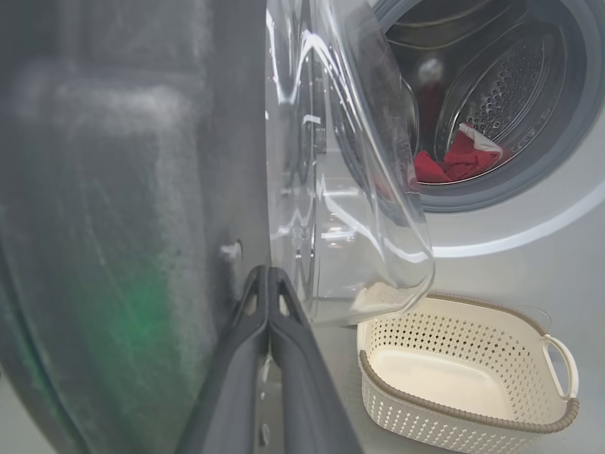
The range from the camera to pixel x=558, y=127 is 42.8 centimeters.
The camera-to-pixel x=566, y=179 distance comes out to 44.0 centimeters.
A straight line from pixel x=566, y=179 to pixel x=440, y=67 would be 22.8 centimeters long.
